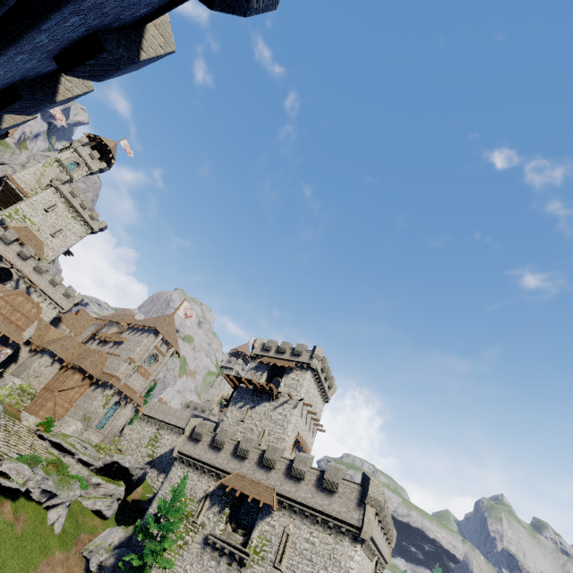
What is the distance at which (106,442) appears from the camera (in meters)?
36.8

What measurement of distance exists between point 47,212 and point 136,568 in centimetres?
5633

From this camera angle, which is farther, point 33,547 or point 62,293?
point 62,293

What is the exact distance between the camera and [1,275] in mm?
44000

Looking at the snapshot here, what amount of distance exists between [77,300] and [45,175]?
24.6m

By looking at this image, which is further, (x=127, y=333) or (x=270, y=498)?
(x=127, y=333)

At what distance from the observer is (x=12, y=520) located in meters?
22.0

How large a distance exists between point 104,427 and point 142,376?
7.33m

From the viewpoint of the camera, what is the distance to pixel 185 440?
3136 centimetres

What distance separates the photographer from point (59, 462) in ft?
95.9

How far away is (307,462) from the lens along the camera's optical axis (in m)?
25.8

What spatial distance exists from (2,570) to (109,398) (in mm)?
18404

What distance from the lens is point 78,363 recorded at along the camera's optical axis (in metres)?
37.0

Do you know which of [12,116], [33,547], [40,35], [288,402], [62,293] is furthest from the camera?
[62,293]

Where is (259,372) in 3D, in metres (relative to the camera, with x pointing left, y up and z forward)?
(4.02, -12.72, 42.19)

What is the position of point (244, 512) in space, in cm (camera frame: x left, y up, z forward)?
(376, -2042, 2588)

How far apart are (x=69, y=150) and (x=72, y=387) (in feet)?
157

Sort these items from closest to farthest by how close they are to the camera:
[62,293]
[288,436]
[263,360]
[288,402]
[288,436]
[288,402]
[263,360]
[62,293]

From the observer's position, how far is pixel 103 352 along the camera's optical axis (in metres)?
42.2

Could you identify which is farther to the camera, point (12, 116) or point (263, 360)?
point (263, 360)

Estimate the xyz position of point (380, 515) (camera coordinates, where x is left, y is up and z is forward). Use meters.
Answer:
(-8.45, -20.46, 25.62)

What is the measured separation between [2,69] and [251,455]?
102 feet

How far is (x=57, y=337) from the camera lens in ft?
130
